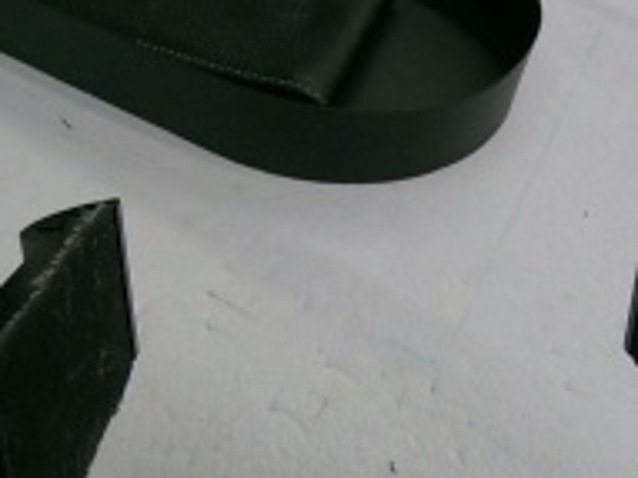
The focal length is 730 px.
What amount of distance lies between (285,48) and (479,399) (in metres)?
0.14

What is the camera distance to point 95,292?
0.10 metres

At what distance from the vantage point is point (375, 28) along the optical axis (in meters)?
0.28

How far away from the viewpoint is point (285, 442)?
171 millimetres

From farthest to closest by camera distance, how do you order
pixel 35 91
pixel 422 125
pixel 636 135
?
pixel 636 135 > pixel 35 91 > pixel 422 125

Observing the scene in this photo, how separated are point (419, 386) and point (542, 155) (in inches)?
4.38

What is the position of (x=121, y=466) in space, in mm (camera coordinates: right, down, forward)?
(-45, 52, 162)

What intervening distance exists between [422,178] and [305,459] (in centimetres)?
10.9

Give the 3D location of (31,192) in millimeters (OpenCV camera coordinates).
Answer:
(-85, -14, 216)

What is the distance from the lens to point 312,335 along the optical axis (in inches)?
7.60

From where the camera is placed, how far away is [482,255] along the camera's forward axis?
221mm

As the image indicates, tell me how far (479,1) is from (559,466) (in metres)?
0.20

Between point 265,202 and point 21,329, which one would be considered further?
point 265,202

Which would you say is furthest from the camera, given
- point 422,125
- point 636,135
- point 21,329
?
point 636,135

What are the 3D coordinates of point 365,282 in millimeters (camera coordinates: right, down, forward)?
(13, 13, 208)

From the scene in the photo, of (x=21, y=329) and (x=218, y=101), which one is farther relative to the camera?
(x=218, y=101)

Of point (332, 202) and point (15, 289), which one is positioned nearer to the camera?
point (15, 289)

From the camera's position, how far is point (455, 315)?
8.02 inches

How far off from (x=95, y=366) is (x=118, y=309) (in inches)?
0.49

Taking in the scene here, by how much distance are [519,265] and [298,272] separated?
0.222 ft

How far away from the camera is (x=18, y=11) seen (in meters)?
0.24

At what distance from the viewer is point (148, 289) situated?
19.7cm

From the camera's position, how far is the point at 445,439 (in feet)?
0.58
